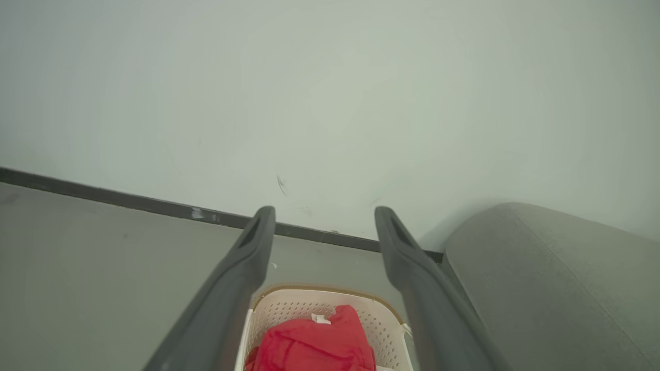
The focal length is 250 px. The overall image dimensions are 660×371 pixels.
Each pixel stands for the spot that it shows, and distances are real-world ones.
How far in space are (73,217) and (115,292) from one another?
0.239 metres

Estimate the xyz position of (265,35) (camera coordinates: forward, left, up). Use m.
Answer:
(0.446, 0.114, 0.255)

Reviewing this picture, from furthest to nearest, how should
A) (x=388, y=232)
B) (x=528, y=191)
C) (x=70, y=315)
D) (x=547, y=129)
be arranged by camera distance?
(x=528, y=191), (x=547, y=129), (x=70, y=315), (x=388, y=232)

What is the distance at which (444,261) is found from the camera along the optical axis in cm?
75.1

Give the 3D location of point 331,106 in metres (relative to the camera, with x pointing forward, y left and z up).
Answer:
(0.531, -0.003, 0.151)

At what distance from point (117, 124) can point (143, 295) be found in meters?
0.355

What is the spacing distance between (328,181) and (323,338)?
0.343 metres

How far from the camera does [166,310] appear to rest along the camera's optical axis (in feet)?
1.579

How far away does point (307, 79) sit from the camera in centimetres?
49.5

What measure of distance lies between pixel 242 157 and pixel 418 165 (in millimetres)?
425

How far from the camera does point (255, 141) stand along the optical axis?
0.567 meters

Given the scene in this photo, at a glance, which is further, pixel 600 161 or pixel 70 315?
pixel 600 161

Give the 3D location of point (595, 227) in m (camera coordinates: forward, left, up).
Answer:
(0.603, -0.659, -0.120)

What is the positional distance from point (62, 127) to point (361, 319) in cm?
74.6

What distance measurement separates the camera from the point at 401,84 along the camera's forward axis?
510 millimetres

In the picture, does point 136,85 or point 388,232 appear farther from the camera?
point 136,85

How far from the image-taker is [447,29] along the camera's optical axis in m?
0.455

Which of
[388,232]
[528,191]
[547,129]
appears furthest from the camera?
[528,191]

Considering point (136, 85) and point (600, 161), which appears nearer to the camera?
point (136, 85)

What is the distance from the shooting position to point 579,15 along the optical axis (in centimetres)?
44.5

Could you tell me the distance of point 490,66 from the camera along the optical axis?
49.6 centimetres

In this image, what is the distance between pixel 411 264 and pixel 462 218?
2.534 ft

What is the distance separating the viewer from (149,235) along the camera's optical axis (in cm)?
59.8
